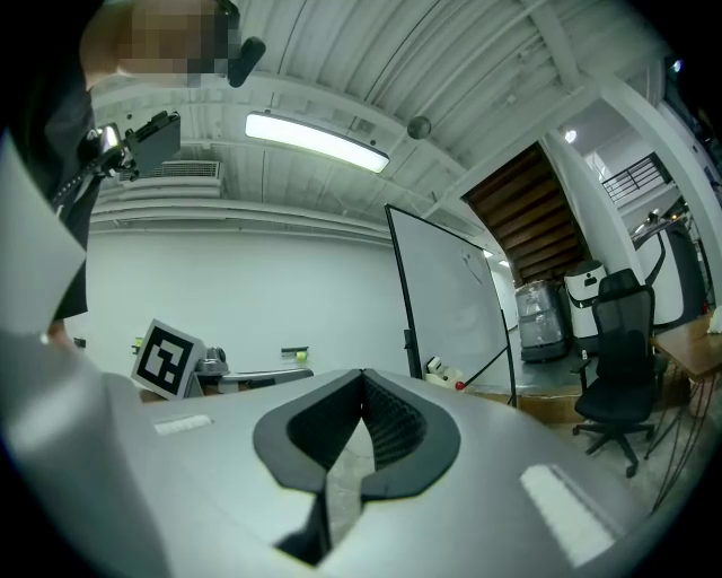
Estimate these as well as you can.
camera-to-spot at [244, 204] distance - 1.51 m
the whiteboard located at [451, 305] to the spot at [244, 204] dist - 2.09 m
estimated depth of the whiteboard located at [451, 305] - 0.78 m
